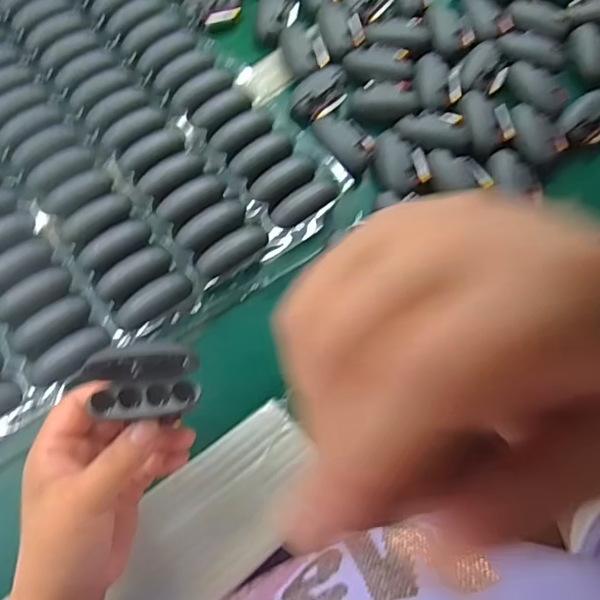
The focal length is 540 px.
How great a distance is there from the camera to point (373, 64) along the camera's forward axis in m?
0.536

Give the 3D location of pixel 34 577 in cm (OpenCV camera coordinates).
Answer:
(-14.9, 15.2, 28.8)

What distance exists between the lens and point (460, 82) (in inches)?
21.15

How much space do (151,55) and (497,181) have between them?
0.343 meters

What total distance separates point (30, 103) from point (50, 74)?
38 millimetres

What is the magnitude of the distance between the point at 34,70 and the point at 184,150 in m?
0.180

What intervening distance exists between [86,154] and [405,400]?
436 millimetres

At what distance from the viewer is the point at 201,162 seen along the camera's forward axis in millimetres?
468

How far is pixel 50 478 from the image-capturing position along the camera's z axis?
303mm

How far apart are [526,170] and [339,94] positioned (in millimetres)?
178

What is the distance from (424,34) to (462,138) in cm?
11.8

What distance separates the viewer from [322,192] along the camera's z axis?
0.461 metres

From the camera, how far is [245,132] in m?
0.480

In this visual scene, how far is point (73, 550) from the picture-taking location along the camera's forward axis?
28.9cm

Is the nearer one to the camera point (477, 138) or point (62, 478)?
point (62, 478)

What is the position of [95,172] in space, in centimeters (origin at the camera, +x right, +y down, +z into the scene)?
(-18.4, -11.4, 45.4)

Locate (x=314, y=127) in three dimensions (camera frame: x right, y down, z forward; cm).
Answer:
(0.7, -16.0, 50.0)

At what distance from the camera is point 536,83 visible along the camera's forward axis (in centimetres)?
54.0

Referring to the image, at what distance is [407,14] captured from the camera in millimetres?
570
